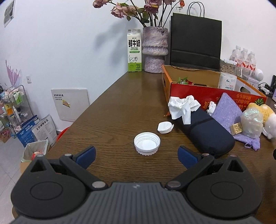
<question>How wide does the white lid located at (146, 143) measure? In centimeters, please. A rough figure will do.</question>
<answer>4 cm</answer>
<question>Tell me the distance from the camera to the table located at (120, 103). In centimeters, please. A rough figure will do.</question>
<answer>35 cm</answer>
